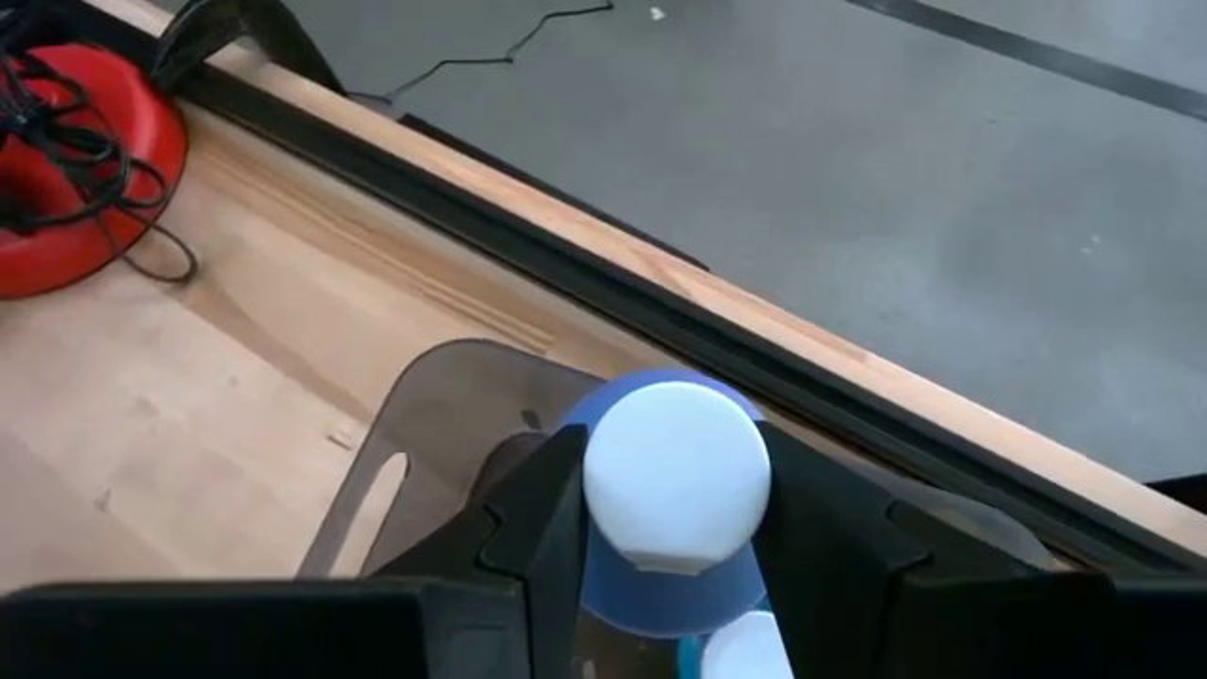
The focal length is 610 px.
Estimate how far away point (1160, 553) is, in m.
0.218
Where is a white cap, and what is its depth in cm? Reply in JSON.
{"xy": [676, 464], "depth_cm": 8.9}
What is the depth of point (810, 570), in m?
0.076
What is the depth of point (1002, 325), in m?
1.134
